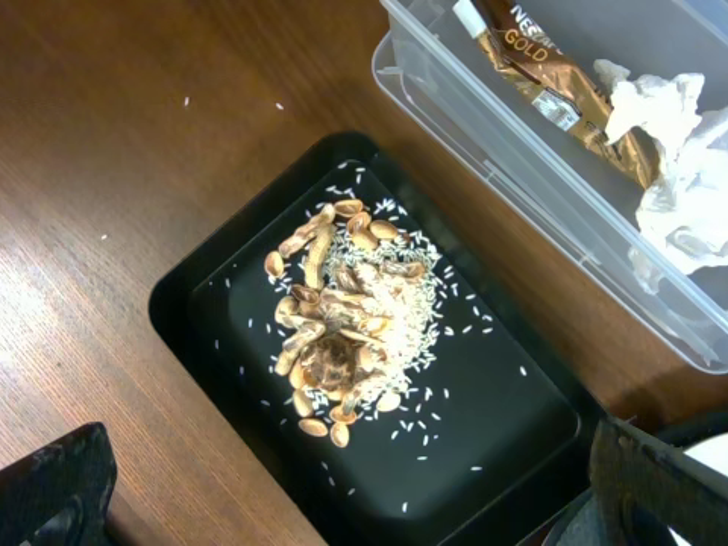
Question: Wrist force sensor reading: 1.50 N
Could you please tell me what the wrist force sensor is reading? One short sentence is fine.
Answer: The wrist force sensor reads 1.50 N.

Question: What is the direct line distance between the point at (x=643, y=172) and the scraps seen at (x=348, y=310)? (Unit: metres) Number only.
Answer: 0.211

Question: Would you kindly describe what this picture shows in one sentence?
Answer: A black tray holding a pile of white grains and brown shells sits on a wooden table, next to a clear plastic container with a gold and brown wrapper and crumpled white tissue inside.

Question: Give me the depth of the point at (x=251, y=194). (Unit: metres) Number only.
Answer: 0.357

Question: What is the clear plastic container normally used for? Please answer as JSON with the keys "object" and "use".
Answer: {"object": "clear plastic container", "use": "holding or storing things"}

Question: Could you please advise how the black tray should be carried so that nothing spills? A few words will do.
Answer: Keep it level and move slowly.

